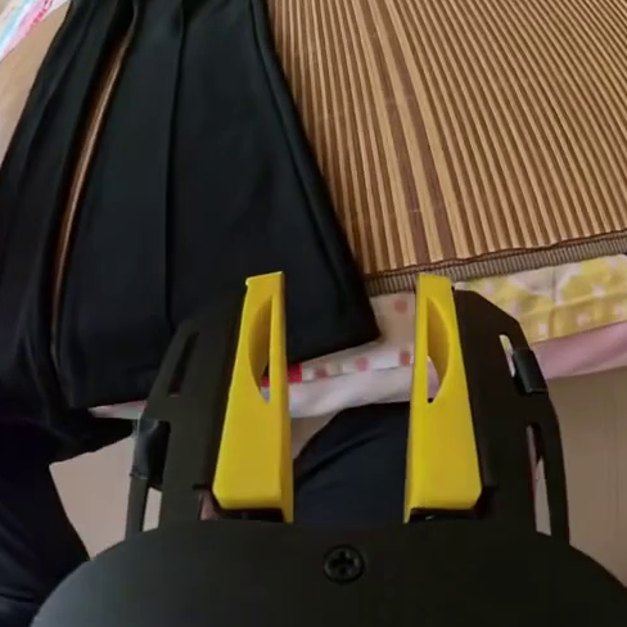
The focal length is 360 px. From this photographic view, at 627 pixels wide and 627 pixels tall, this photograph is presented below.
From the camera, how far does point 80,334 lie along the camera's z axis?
24.0 centimetres

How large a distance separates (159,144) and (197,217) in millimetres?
88

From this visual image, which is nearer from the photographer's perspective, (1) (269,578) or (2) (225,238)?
(1) (269,578)

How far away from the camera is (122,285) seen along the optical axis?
0.765 ft

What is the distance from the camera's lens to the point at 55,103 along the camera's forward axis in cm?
33.9

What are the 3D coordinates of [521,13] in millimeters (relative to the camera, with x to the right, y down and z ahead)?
(159, -233, 188)

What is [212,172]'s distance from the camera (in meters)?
0.229

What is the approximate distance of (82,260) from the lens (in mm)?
255

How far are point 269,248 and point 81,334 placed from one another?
162 millimetres

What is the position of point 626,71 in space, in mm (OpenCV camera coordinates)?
(222, -170, 156)

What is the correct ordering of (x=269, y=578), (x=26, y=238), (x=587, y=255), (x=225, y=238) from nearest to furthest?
1. (x=269, y=578)
2. (x=587, y=255)
3. (x=225, y=238)
4. (x=26, y=238)

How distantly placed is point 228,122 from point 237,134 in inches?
0.65

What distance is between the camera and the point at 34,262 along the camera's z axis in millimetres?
279

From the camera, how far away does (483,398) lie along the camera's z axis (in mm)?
74

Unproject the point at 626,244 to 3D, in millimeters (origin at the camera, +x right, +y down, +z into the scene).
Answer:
(170, -35, 147)

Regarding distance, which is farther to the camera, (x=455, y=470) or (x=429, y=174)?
(x=429, y=174)

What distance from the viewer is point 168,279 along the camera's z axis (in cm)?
22.2

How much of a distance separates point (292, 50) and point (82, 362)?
0.956 ft

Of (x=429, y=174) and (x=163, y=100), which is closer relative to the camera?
(x=429, y=174)

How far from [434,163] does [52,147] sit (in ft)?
1.310

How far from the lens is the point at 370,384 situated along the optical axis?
191 mm

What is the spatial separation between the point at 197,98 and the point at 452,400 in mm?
292

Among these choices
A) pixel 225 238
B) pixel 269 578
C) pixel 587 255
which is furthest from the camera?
pixel 225 238
